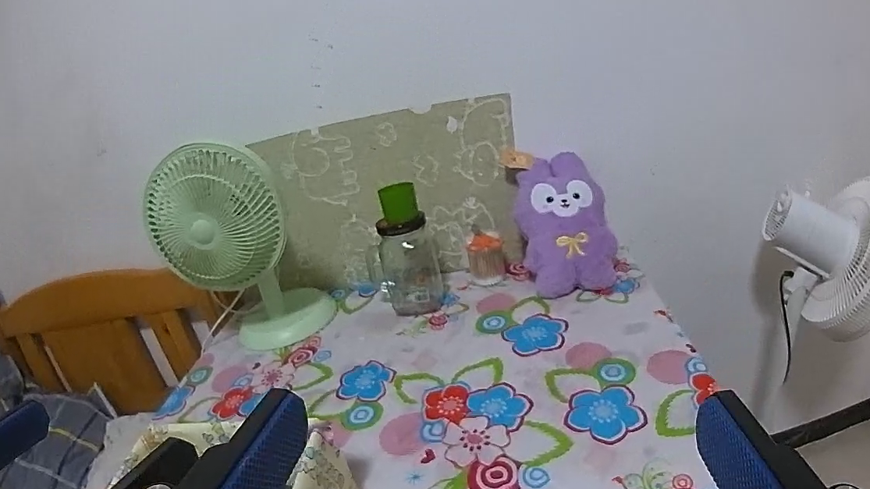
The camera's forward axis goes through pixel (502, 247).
<question>What are the camera-frame x, y, z coordinates of the white floor fan, in centimetres? The axes are x right, y down, z forward.</question>
<answer>57.9, -1.4, 63.4</answer>
<question>Roughly where is the purple plush toy relative to the camera, in centimetres? Use x right, y down, z forward for the axes and give x, y, z.</question>
<answer>10.1, -1.7, 67.8</answer>
